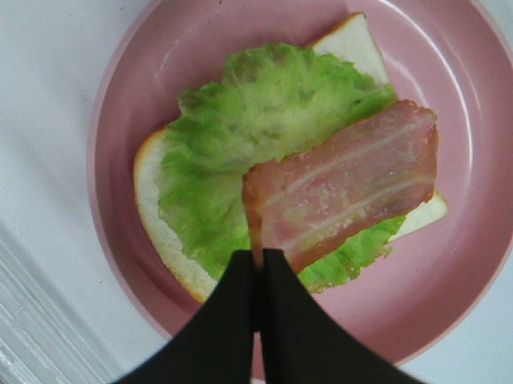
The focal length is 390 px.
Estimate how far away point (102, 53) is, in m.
0.180
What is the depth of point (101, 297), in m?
0.196
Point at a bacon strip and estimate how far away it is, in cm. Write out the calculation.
Pixel: (369, 175)
Opposite edges: (325, 142), (363, 228)
Span in the image = √((363 − 325)² + (228 − 142)²) = 94 px
Actual span ≈ 3.8 cm
Depth = focal length × actual span / span in the image = 390 × 3.8 / 94 = 15.8 cm
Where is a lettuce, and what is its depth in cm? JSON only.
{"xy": [282, 98], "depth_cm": 17.2}
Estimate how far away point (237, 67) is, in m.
0.166
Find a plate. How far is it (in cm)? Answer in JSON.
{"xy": [447, 60], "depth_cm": 20.0}
